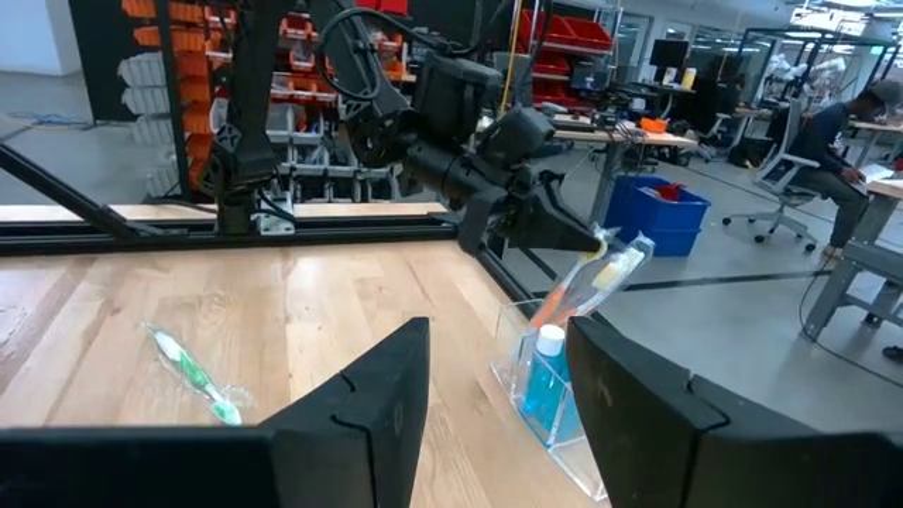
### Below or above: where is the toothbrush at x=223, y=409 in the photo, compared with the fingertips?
below

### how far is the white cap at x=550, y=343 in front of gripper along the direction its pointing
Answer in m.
0.261 m

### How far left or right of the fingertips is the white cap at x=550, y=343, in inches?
3.0 in to the right

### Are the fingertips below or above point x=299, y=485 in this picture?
above

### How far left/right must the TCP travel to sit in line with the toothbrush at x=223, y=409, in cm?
21.6 cm to the left

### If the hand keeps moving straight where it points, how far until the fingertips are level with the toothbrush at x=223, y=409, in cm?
23.3 cm

